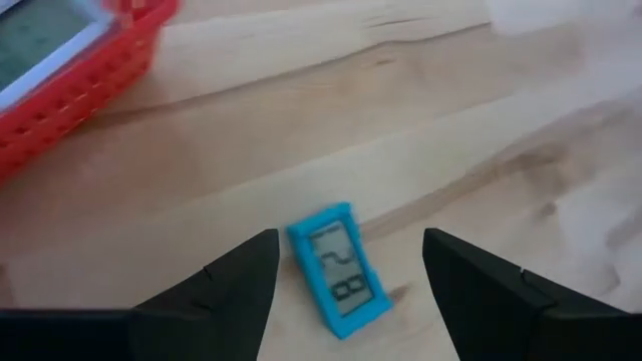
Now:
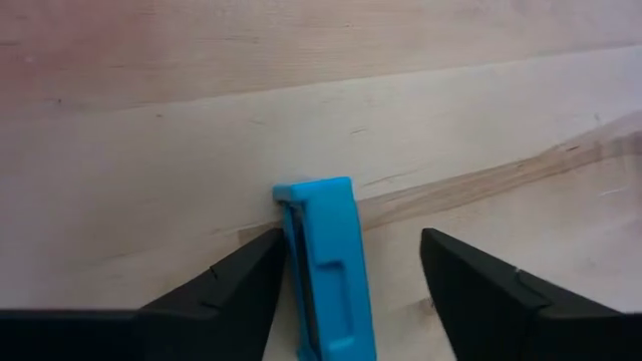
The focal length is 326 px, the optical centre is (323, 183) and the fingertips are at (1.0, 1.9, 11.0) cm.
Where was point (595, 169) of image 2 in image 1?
[495, 185]
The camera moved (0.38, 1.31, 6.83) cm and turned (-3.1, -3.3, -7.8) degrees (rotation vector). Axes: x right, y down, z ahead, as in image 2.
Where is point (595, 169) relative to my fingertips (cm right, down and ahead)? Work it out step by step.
In image 1: (495, 185)
Lens distortion: small
Corrected for the turn = (495, 185) rotated by (3.1, 3.3, 7.8) degrees = (519, 193)
Parallax in x = 519 - 595 = -76 px
Pixels from centre = 519 - 323 = 196 px
Depth = (focal length * move right - pixels from centre * move ahead) / parallax = (326 * 0.38 - 196 * 6.83) / (-76) = (123.88 - 1338.68) / (-76) = -1214.8 / (-76) = 16.0 cm
Right of the camera ~ 13.5 cm
Down from the camera ~ -0.7 cm
Offset = (right, down, depth) - fingertips = (13.5, -0.7, 16.0) - (1.0, 1.9, 11.0) = (12.5, -2.6, 5.0) cm
Would closing now pinch that exact spot? no
